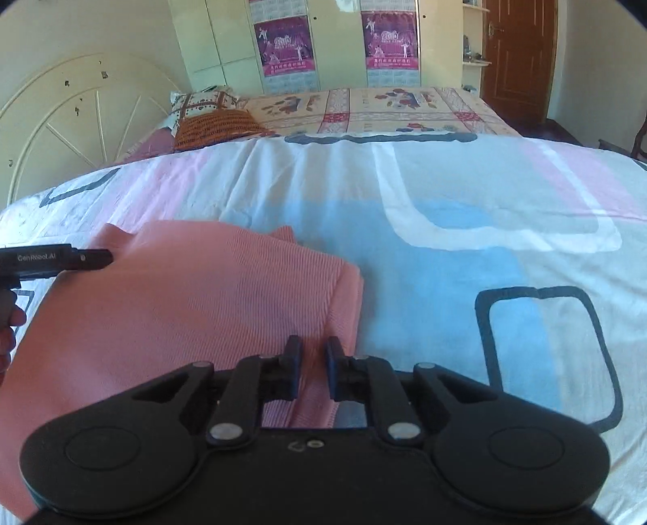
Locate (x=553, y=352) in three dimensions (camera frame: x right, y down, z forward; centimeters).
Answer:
(14.4, 4.6, 14.0)

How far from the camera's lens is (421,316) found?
17.3 centimetres

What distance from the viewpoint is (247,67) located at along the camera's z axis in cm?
174.0

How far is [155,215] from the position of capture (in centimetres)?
28.9

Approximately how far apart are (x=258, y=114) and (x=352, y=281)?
4.633ft

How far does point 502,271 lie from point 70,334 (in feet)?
0.991

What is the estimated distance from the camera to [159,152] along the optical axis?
1094 mm

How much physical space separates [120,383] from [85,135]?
4.748ft

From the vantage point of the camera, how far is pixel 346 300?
16.0 centimetres

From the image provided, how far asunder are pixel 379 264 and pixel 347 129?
1.027 m

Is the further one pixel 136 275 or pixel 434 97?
pixel 434 97

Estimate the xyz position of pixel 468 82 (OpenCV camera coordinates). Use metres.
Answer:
(1.257, -1.632, 1.905)

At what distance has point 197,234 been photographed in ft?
0.647

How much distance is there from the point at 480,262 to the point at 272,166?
227 mm

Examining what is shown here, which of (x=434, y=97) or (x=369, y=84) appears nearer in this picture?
(x=434, y=97)

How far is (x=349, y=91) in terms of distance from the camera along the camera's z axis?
141.7 cm

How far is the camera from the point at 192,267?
17.6cm

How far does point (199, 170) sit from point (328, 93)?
140.0 centimetres

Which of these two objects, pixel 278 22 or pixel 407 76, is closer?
pixel 278 22

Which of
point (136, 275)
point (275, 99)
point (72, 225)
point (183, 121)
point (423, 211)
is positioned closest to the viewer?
point (136, 275)

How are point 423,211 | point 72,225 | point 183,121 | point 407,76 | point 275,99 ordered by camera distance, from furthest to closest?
point 407,76, point 275,99, point 183,121, point 72,225, point 423,211

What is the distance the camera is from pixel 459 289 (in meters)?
0.181

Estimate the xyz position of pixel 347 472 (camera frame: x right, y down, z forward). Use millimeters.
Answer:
(5, 35, 46)
